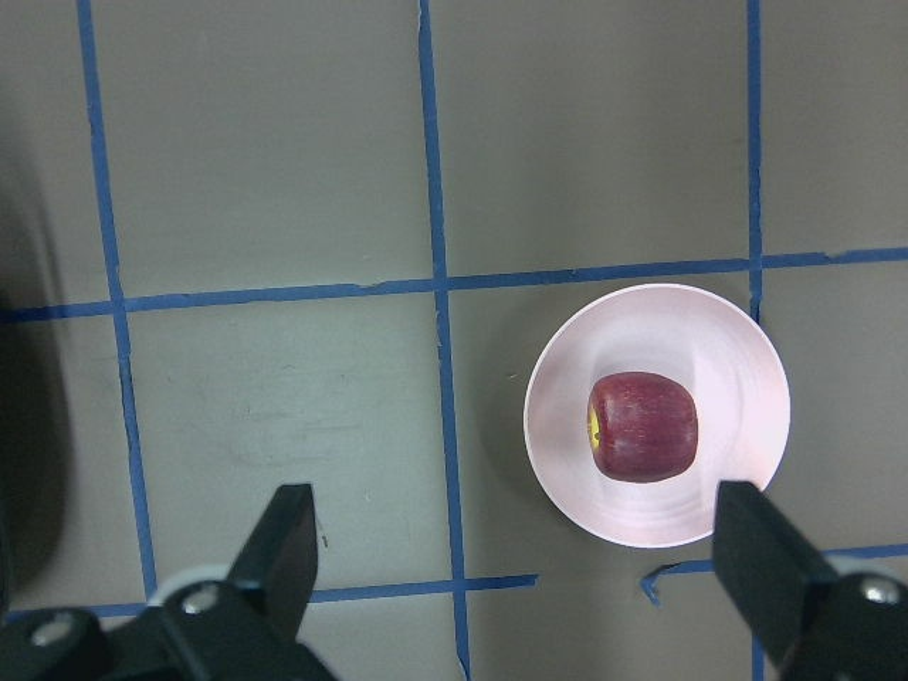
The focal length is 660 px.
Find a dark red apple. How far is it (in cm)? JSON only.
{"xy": [641, 417], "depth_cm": 43.2}
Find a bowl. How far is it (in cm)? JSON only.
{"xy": [678, 332], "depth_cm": 49.7}
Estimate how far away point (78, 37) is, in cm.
46.4
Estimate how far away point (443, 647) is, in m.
0.52
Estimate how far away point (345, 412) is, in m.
0.50
